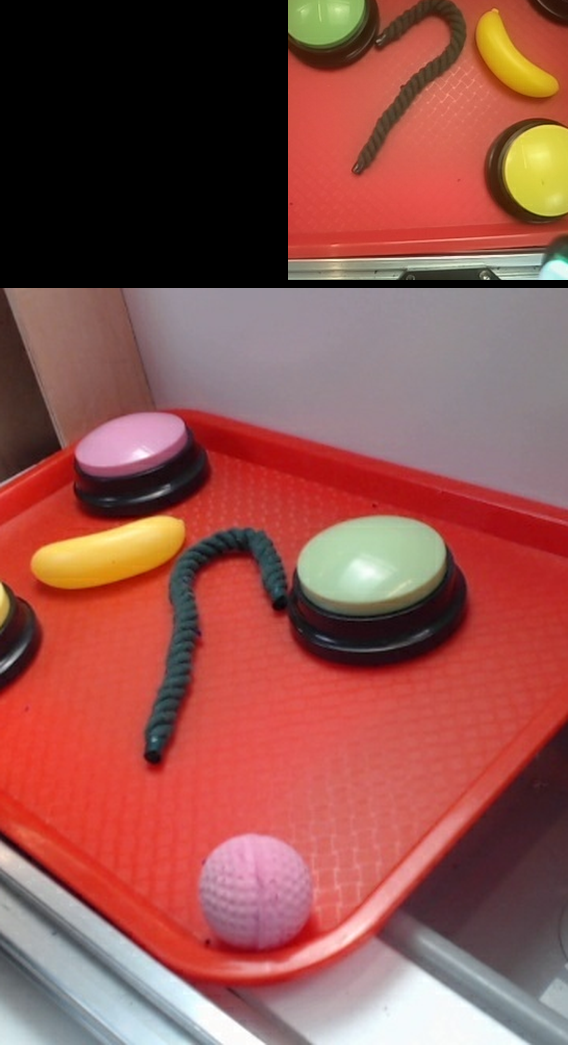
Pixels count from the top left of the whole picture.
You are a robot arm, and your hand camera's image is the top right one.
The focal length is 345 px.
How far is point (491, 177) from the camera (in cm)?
29.1
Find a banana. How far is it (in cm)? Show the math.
Pixel: (512, 55)
Edges: (479, 22), (542, 97)
Size in pixels = √((542 - 479)² + (97 - 22)²) = 98 px
Physical size ≈ 8.3 cm
Distance from the camera = focal length · physical size / size in pixels = 345 · 8.3 / 98 = 29.2 cm
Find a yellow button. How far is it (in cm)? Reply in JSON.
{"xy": [545, 170], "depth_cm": 27.2}
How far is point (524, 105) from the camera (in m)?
0.303
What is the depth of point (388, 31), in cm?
30.0
